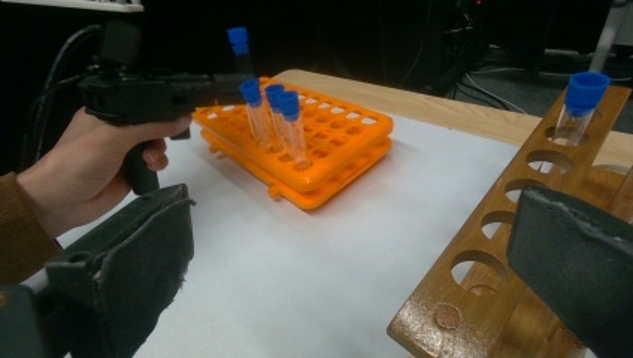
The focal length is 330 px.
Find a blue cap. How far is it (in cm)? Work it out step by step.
Position in the image: (587, 85)
Edges: (569, 84), (599, 100)
Size in pixels = sqrt((599 - 569)^2 + (100 - 84)^2) = 34 px
True size ≈ 1.6 cm
Distance = focal length * true size / size in pixels = 330 * 1.6 / 34 = 15.5 cm
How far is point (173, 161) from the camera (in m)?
0.433
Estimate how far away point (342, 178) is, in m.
0.307
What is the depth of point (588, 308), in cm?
6.5
